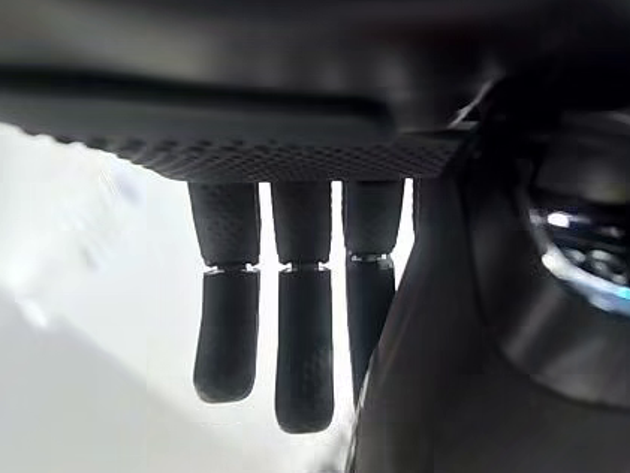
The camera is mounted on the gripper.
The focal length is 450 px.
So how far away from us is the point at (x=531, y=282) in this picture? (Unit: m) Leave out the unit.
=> 0.051
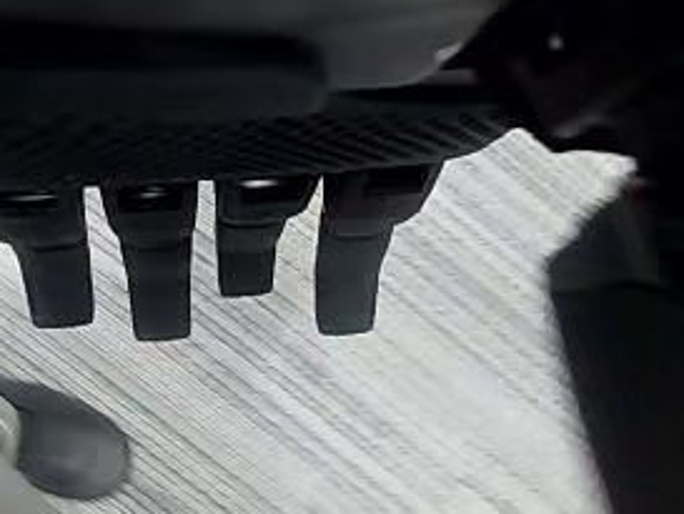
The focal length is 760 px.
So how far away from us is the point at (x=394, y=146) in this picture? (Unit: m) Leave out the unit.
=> 0.085
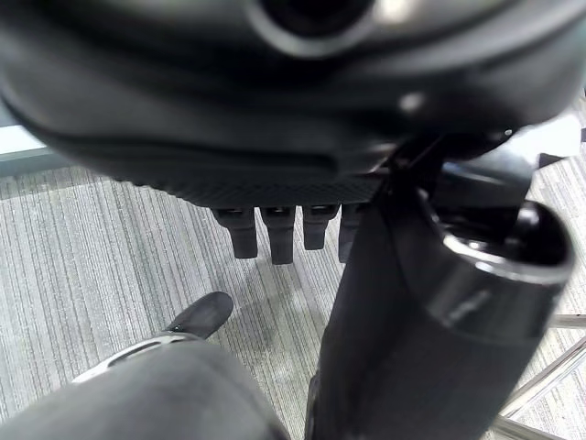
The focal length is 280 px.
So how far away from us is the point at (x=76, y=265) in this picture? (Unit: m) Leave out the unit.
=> 0.510
